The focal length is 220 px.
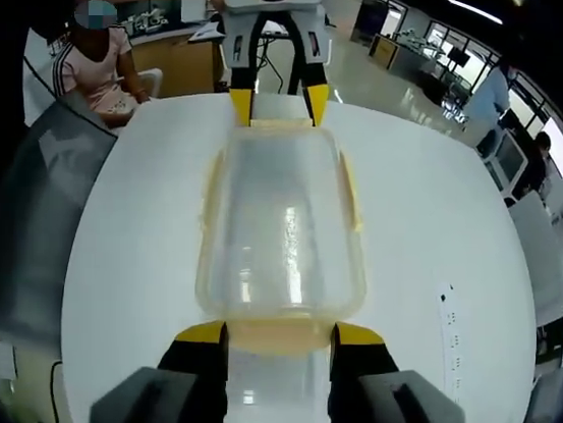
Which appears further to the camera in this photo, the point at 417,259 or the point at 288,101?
the point at 288,101

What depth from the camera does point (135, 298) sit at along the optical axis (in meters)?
0.200

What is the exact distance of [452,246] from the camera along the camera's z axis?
30.9 centimetres

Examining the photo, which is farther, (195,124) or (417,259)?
(195,124)

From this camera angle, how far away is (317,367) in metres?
0.192

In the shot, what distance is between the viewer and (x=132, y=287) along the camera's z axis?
8.08 inches

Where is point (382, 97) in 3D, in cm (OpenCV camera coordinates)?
(125.9, -143.4, 220.0)

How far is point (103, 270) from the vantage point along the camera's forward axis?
205mm

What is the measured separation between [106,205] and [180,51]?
168.9 centimetres

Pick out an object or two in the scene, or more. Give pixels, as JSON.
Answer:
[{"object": "seated person", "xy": [93, 60]}, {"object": "white strip", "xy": [451, 320]}, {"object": "container", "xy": [281, 223]}]

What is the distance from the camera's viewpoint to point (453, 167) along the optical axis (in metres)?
0.457

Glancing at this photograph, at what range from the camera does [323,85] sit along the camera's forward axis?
17.3 cm

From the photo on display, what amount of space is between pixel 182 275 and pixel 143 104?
0.448 meters

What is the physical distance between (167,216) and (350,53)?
14.736 feet

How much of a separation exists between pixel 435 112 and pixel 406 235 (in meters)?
3.463

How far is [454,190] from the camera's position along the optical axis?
400 mm

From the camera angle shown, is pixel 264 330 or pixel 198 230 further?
pixel 198 230

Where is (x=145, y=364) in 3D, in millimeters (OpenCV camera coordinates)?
(-155, 172, 160)
